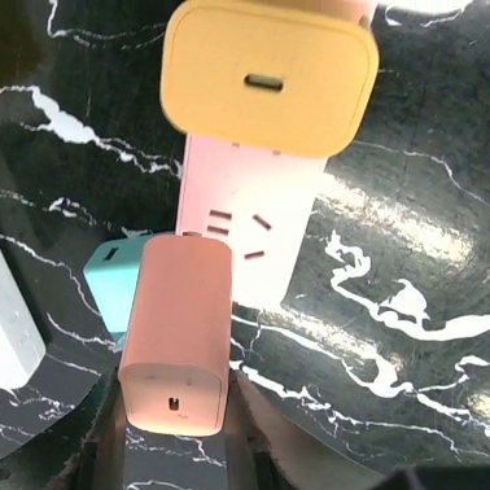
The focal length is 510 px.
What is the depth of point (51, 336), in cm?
27.7
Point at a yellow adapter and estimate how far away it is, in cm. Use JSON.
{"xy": [265, 77], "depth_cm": 10.2}
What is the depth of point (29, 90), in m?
0.190
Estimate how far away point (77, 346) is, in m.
0.277
